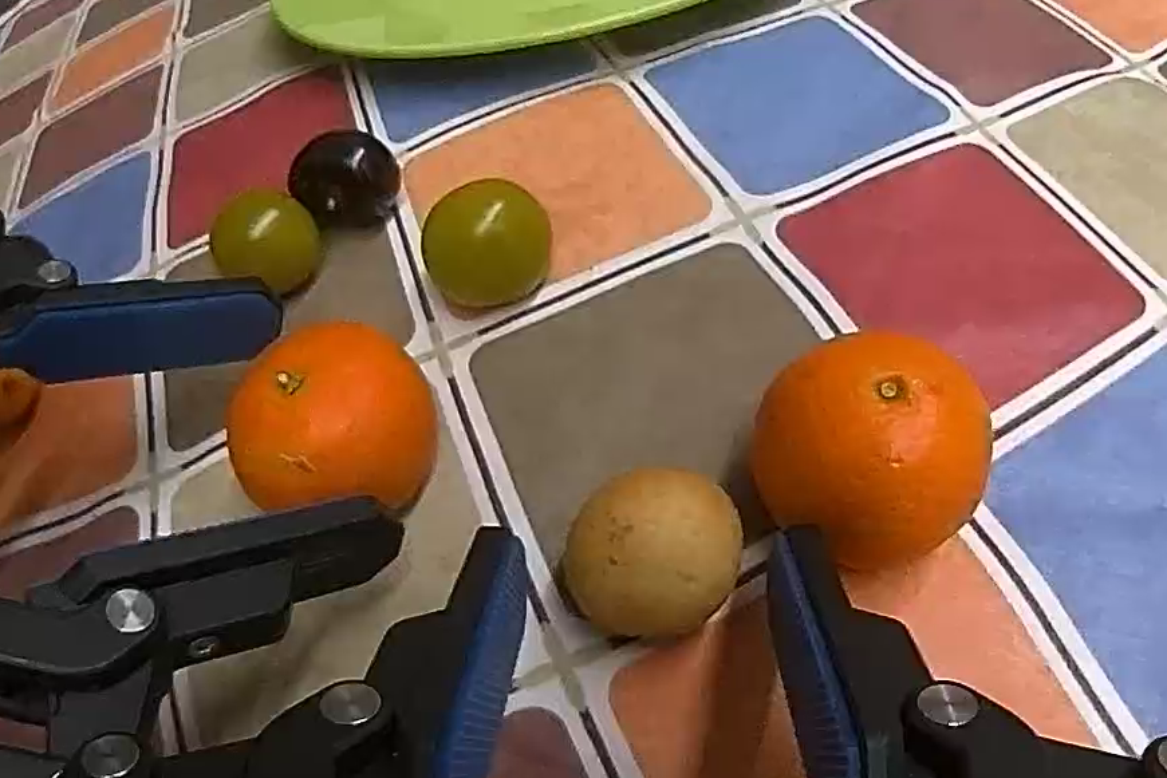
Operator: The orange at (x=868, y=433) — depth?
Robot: 4.7 in
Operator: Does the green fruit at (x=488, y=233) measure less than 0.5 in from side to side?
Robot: No
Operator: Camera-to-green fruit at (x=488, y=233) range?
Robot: 6.7 in
